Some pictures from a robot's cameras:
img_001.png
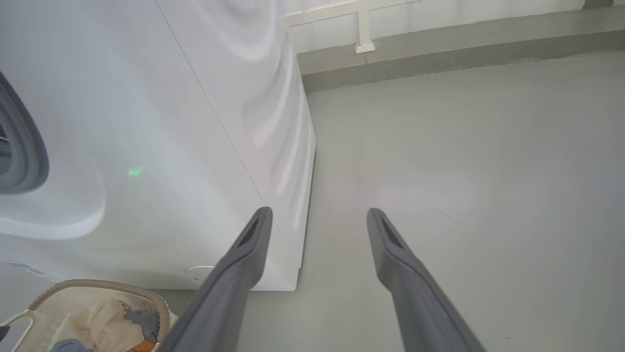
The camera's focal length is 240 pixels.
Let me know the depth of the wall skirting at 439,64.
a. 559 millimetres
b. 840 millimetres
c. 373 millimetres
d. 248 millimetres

b

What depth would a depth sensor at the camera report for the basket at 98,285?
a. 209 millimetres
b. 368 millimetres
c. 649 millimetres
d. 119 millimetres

b

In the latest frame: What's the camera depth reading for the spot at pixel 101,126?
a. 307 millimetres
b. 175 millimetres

b

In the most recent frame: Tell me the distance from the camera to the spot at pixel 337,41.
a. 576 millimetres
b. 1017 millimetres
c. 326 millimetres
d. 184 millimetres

b

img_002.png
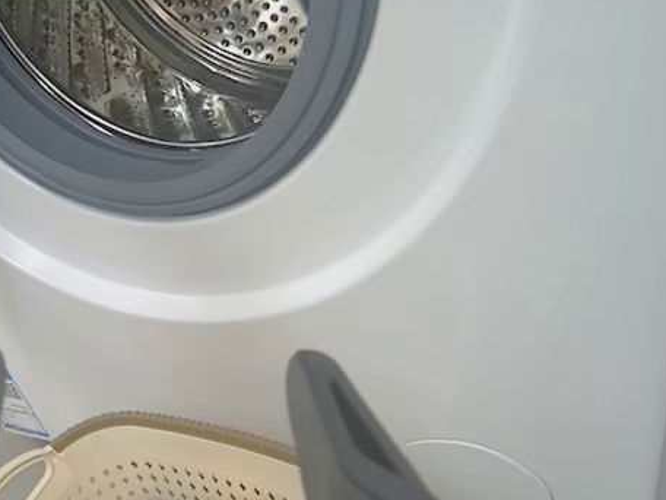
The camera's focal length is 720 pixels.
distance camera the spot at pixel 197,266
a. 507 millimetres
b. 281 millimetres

a

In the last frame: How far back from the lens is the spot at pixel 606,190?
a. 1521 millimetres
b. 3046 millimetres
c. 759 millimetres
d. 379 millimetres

d

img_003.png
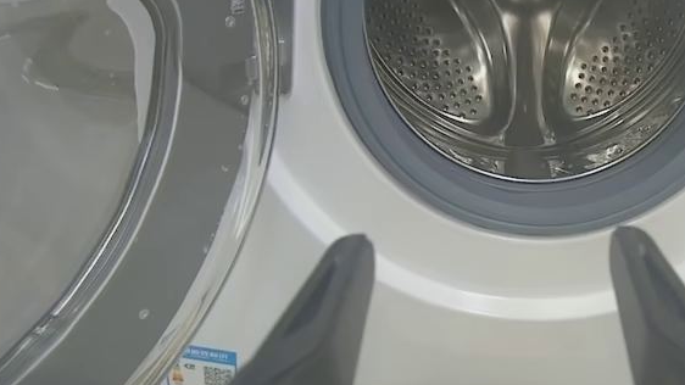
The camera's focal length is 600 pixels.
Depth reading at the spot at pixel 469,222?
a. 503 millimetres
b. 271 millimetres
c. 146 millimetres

a

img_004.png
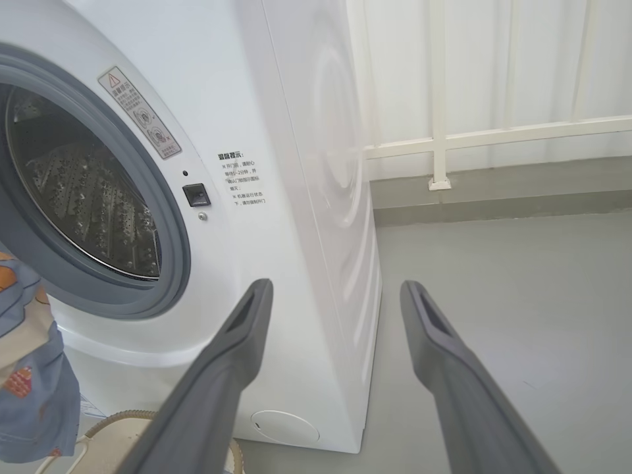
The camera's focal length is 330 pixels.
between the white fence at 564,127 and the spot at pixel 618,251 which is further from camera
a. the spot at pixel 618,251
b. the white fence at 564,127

b

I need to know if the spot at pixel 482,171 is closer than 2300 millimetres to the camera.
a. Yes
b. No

a

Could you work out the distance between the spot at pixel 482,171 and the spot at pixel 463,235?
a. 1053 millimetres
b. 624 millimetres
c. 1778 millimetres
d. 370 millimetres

d

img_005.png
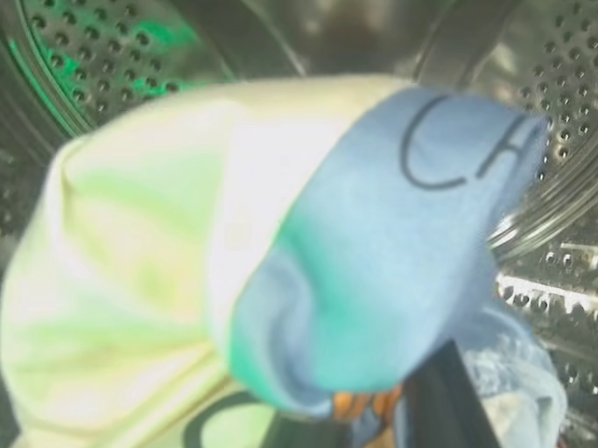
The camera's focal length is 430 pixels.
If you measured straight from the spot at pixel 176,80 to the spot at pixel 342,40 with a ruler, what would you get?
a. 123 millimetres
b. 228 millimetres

a

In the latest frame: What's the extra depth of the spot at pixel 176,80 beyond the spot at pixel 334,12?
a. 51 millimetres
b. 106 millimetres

a

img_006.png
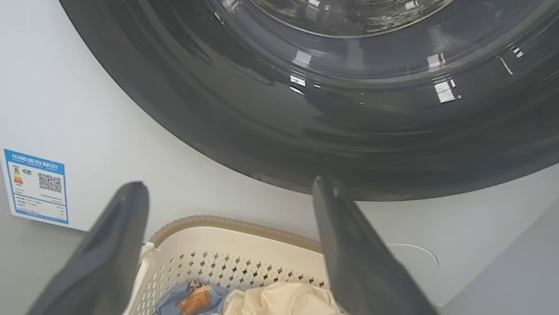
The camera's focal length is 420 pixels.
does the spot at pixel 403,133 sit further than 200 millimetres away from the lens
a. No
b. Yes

b

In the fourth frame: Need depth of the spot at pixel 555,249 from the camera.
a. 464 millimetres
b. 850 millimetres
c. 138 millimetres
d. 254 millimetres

b

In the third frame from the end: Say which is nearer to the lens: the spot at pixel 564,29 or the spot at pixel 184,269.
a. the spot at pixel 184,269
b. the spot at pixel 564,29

a

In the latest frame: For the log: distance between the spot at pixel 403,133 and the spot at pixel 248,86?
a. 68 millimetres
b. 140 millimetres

b

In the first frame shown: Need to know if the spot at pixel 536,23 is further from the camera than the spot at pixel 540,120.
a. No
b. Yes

b

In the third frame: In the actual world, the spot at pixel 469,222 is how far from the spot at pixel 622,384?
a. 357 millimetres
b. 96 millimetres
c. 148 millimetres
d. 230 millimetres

d

